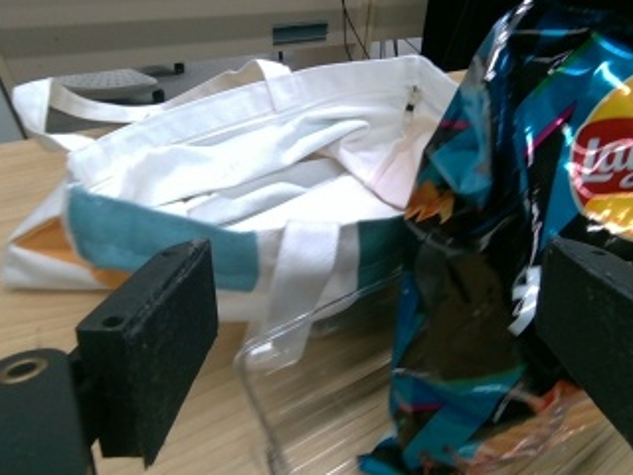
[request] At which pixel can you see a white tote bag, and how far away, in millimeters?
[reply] (x=240, y=149), 372 millimeters
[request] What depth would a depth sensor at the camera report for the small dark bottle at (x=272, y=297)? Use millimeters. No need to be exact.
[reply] I don't see a small dark bottle.
